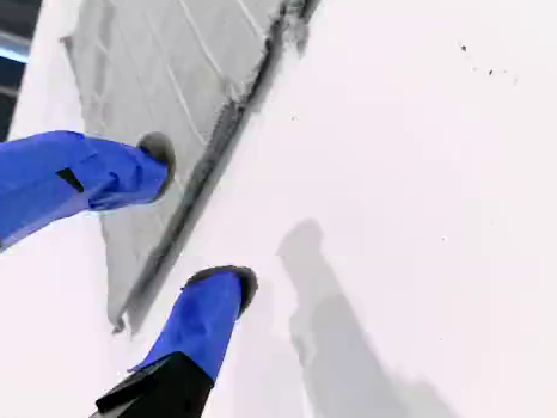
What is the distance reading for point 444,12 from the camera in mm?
143

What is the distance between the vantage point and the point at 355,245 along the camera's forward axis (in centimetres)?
15.5

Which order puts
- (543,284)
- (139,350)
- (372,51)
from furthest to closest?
1. (139,350)
2. (372,51)
3. (543,284)

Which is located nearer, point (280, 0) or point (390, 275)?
point (390, 275)

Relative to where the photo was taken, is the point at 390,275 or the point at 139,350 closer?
the point at 390,275

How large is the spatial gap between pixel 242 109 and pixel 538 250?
133 millimetres

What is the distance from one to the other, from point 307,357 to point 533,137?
0.088 meters

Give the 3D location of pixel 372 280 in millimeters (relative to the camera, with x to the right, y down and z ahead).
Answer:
(26, 19, 147)

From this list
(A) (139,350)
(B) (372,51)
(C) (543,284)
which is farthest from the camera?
(A) (139,350)

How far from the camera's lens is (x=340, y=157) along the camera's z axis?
167 millimetres

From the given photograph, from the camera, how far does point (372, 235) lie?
0.493ft

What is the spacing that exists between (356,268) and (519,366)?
0.170 ft

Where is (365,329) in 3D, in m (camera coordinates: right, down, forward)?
(0.024, 0.033, 0.147)

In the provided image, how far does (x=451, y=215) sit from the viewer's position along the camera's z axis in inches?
5.15

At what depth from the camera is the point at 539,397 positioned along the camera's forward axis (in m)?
0.108

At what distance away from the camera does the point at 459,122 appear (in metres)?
0.133

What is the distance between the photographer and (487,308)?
12.0 centimetres

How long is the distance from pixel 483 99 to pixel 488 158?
1.5cm

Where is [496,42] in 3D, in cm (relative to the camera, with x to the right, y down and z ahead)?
(5.1, -3.9, 12.9)

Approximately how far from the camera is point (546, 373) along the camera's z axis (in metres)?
0.108

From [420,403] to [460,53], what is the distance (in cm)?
8.7

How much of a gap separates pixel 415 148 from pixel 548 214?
1.58 inches

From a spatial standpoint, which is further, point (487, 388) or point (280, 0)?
point (280, 0)
